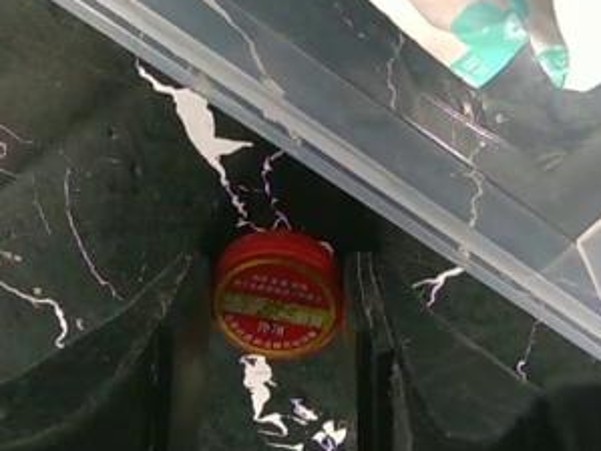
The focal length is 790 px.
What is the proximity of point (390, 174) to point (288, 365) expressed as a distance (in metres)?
0.050

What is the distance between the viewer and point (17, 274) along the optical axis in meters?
0.157

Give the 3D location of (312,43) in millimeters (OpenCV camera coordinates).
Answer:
(2, -30, 129)

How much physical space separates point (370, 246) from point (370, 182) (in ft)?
0.047

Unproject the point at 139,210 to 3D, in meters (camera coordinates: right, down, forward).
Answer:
(-0.030, -0.003, 0.148)

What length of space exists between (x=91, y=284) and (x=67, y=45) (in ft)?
0.162

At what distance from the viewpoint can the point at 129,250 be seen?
153 mm

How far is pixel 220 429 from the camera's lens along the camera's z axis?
17.8cm

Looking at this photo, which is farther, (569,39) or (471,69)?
(471,69)

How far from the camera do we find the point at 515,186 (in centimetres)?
14.1

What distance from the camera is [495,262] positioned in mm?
148

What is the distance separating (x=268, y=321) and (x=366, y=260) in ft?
0.077

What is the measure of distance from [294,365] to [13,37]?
84 mm

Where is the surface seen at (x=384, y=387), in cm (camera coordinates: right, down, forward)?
(0.9, 1.7, 8.6)

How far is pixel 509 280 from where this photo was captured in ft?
0.484

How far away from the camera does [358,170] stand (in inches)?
5.55

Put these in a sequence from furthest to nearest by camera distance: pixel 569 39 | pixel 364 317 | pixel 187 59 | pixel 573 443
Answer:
pixel 187 59 → pixel 364 317 → pixel 569 39 → pixel 573 443

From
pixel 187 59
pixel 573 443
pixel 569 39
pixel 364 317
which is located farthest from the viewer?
pixel 187 59

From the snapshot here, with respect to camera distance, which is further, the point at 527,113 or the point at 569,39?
the point at 527,113

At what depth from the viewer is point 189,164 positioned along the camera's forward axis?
142 millimetres

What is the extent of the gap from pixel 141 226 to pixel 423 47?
6.3cm

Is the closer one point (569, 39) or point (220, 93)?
point (569, 39)

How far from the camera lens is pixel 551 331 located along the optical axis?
159 millimetres
